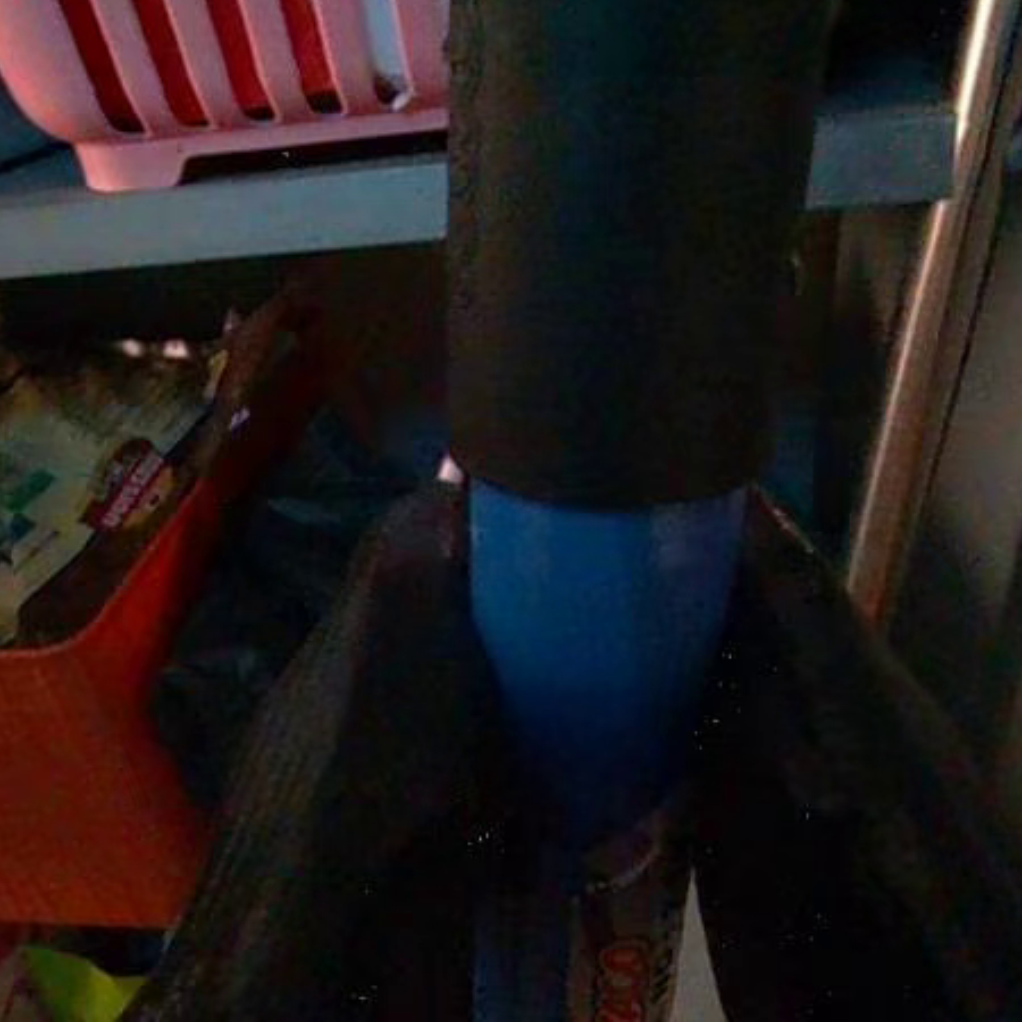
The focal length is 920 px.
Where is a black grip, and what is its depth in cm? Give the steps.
Pixel: (634, 69)
Edge pixels: (450, 215), (793, 220)
Apparent size = √((793 - 450)² + (220 - 215)²) = 343 px
Actual size ≈ 2.2 cm
Distance = focal length × actual size / apparent size = 920 × 2.2 / 343 = 5.9 cm
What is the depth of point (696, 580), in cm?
6.4
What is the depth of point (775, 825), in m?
0.061
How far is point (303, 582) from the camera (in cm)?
43.0
